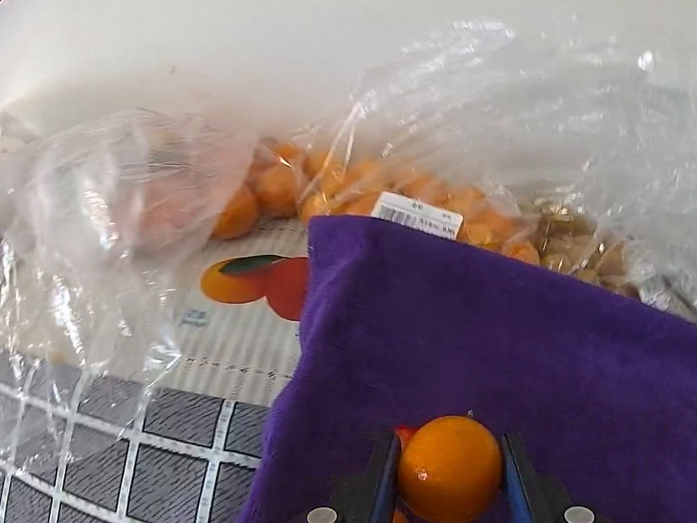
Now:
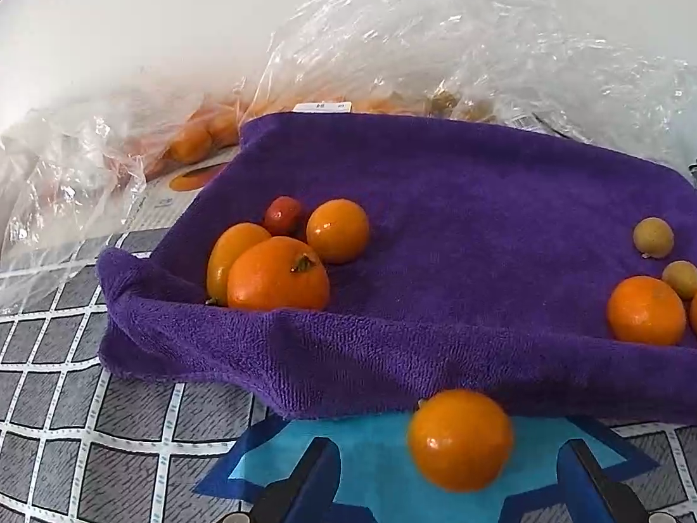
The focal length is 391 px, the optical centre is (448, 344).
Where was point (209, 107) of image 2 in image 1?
[263, 161]
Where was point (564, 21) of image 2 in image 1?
out of view
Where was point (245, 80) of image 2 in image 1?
[316, 131]
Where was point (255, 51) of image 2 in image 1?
[326, 84]
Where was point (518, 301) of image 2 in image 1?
out of view
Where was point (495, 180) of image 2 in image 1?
[616, 369]
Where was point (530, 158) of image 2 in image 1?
[654, 342]
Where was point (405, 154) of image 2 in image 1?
[526, 321]
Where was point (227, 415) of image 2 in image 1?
out of view
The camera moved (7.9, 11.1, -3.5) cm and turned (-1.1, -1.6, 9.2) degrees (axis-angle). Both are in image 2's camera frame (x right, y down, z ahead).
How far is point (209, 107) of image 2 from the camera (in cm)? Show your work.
In image 1: (263, 161)
Lens distortion: too large to triangulate
Estimated depth ~ 26.1 cm
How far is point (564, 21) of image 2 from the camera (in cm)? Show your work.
In image 1: out of view, so can't triangulate
Estimated depth ~ 27.9 cm
